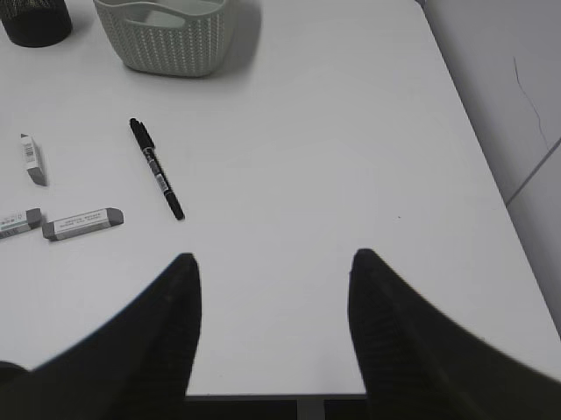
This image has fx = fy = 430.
the surface at column 517, row 381 distance from viewpoint: 0.063 m
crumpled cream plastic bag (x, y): no crumpled cream plastic bag in this image
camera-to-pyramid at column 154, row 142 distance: not in view
the surface at column 217, row 87 distance from viewpoint: 0.514 m
lens-to-black pen at column 157, row 167 distance: 0.421 m
